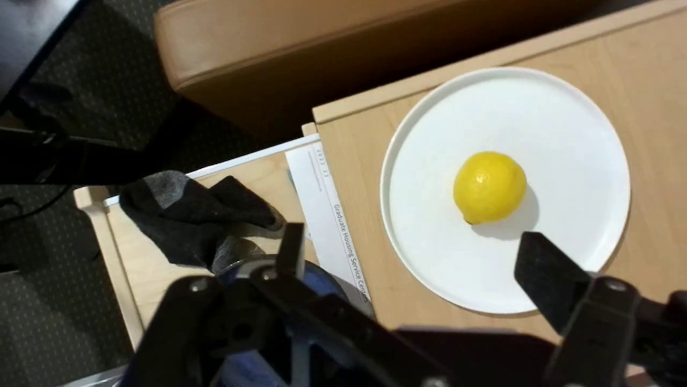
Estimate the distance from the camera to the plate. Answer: 42.8 cm
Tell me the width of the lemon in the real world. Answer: 6.9 cm
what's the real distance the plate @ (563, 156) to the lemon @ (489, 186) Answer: 12.0 cm
